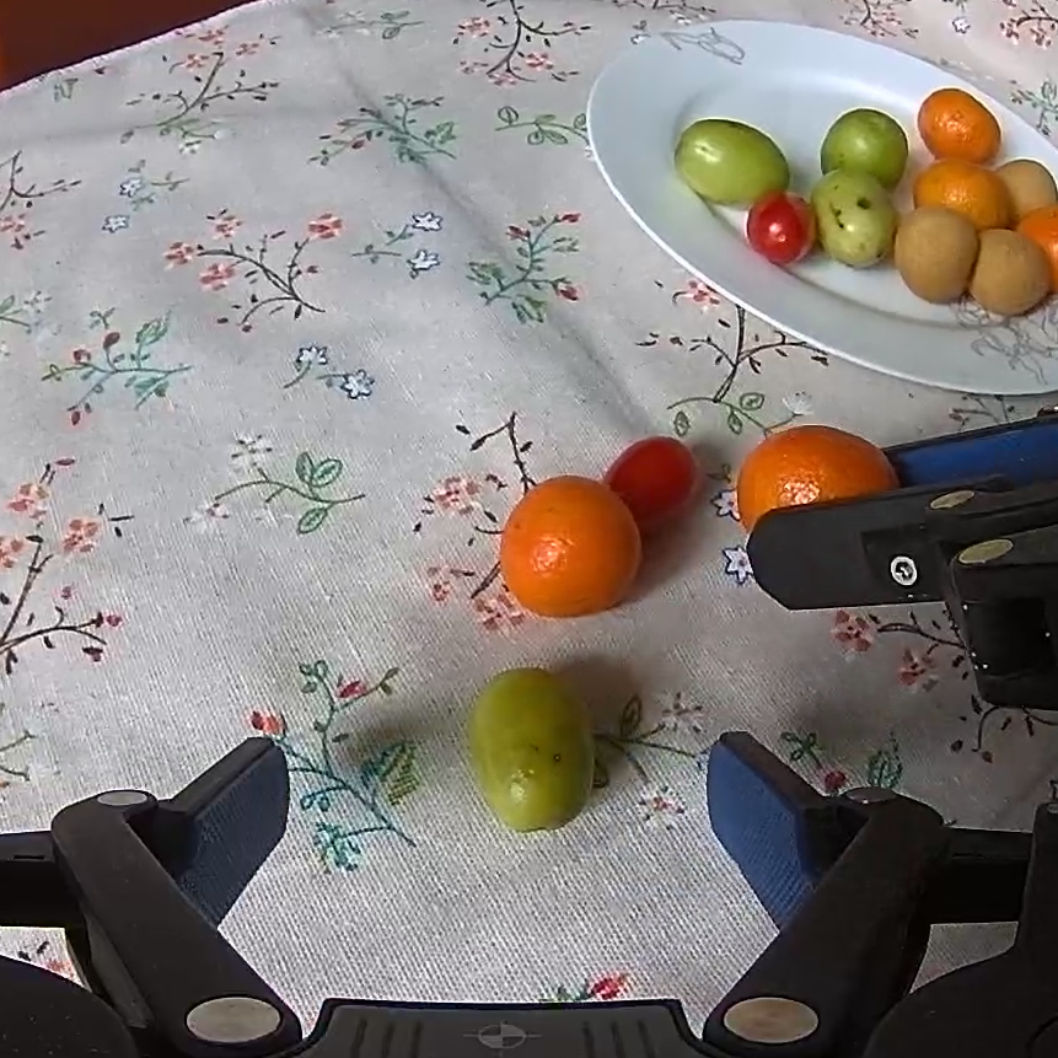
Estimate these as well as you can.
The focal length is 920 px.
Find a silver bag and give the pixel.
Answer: I don't see a silver bag.
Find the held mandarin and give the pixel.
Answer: x=810, y=476
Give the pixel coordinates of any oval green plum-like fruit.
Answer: x=530, y=746
